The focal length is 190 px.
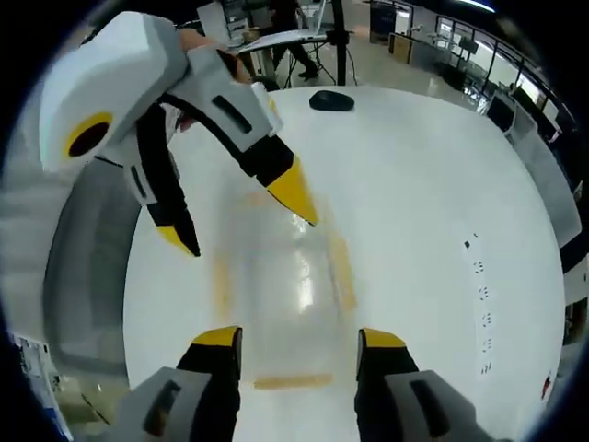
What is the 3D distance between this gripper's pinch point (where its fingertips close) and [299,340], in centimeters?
9.2

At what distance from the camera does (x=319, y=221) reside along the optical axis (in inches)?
9.88

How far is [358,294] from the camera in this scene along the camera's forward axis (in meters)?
0.208

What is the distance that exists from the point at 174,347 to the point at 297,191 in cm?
26.9

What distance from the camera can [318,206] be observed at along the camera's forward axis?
26.0cm

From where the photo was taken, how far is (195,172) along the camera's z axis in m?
0.328

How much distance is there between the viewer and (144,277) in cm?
25.0

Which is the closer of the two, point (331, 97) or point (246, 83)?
point (246, 83)

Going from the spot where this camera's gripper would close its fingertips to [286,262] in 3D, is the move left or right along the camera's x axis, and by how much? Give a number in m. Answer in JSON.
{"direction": "left", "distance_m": 0.023}

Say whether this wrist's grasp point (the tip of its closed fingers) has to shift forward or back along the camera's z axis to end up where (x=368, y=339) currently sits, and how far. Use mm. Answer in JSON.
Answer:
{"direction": "back", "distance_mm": 44}

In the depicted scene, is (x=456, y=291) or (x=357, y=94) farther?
(x=357, y=94)

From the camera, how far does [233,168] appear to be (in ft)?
1.032

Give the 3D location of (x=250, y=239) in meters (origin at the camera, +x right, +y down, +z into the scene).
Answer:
(-0.060, 0.006, 0.253)

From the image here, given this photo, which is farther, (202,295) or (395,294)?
(202,295)

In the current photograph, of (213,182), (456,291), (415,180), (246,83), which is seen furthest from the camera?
(213,182)

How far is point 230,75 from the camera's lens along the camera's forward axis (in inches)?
2.50

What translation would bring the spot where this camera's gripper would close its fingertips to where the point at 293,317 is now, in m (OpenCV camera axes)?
(-0.015, 0.038, 0.079)

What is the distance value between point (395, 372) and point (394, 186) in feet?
0.869

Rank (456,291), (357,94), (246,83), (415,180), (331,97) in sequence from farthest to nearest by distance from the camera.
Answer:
1. (357,94)
2. (331,97)
3. (415,180)
4. (456,291)
5. (246,83)

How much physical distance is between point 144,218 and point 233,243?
9.12 inches

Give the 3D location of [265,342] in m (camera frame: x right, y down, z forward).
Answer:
(-0.035, 0.123, 0.198)

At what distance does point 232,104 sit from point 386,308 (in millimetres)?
233

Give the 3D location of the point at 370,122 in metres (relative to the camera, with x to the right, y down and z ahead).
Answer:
(0.152, -0.230, 0.329)

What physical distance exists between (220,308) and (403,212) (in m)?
0.276

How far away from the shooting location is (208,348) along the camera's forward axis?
0.074m

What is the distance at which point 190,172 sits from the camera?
33.1 cm

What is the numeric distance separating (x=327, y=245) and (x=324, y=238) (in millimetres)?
10
